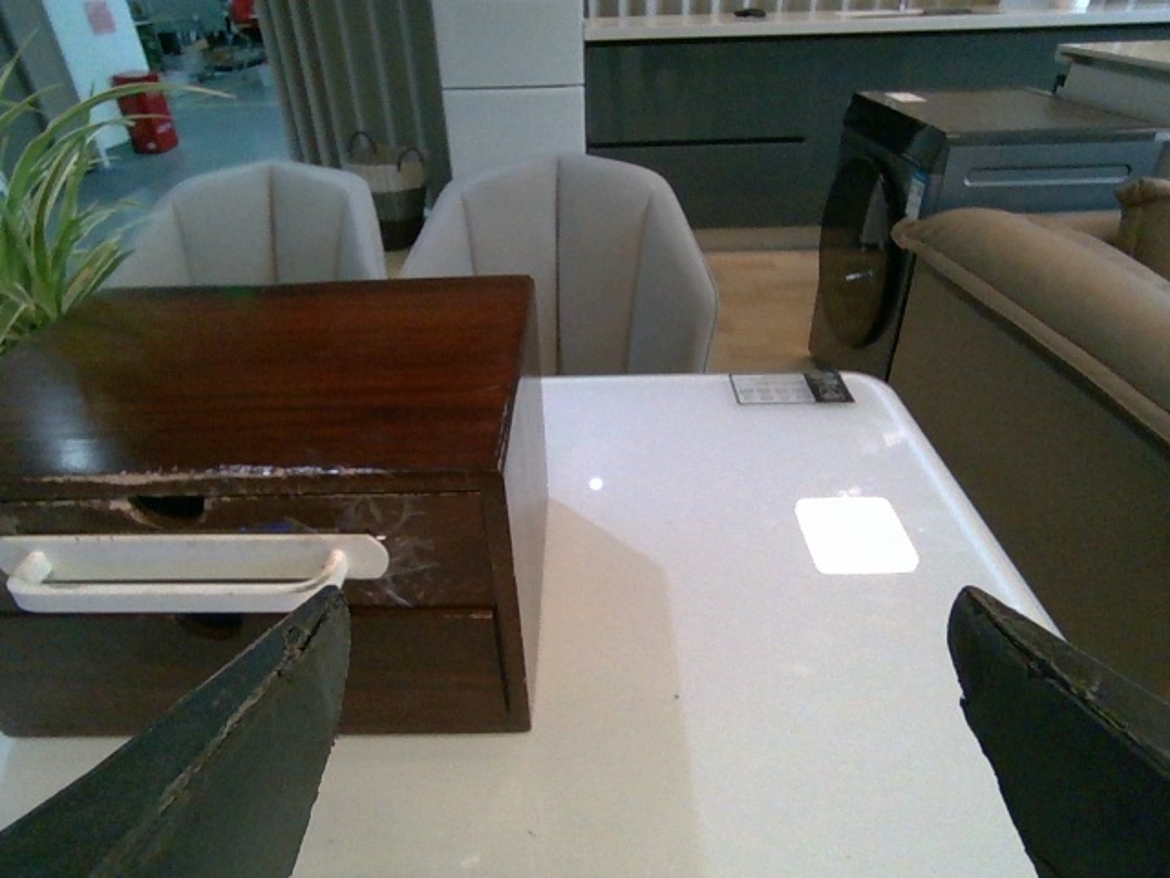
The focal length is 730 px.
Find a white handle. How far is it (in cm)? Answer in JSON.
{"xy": [59, 575], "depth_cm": 37.3}
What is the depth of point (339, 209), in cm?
110.5
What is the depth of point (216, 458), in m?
0.36
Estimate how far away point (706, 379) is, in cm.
88.5
